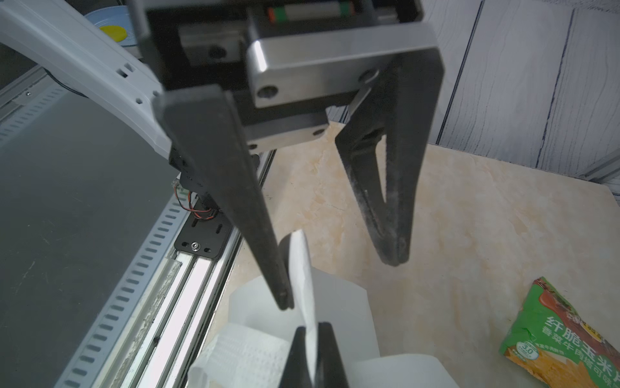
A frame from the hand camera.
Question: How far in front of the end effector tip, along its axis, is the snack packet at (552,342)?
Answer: 11.2 centimetres

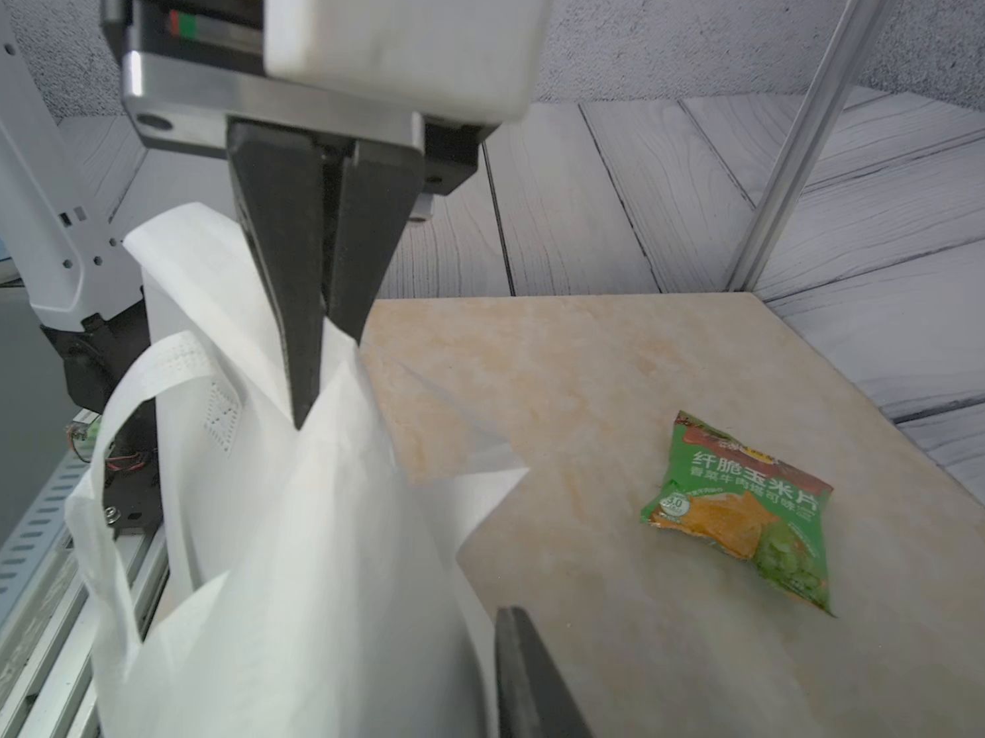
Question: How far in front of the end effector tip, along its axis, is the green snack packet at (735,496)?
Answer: 20.5 centimetres

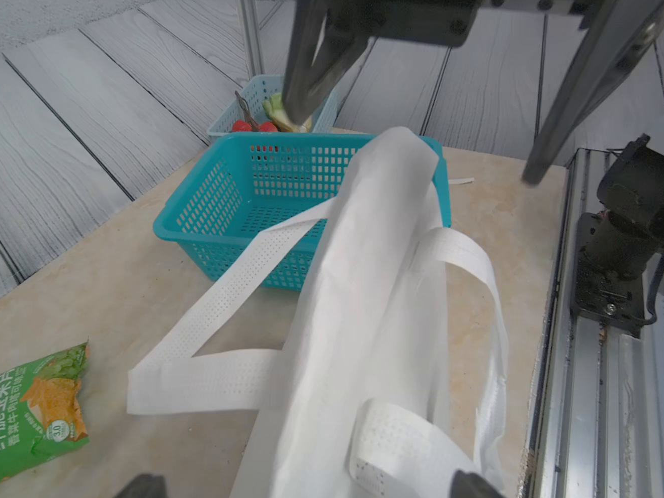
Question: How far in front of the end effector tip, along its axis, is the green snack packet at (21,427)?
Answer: 17.3 centimetres

